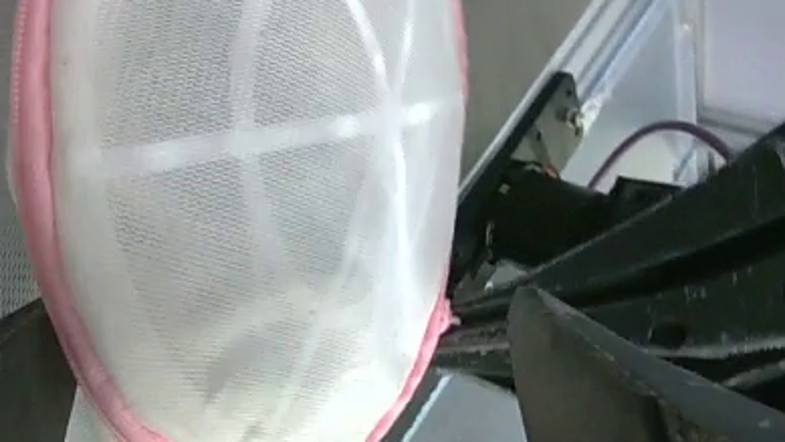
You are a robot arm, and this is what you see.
1. Give a pixel on the bag, and its distance along the optical axis in mm.
(x=239, y=128), 130 mm
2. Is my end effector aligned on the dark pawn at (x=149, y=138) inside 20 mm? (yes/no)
Can't see any dark pawn
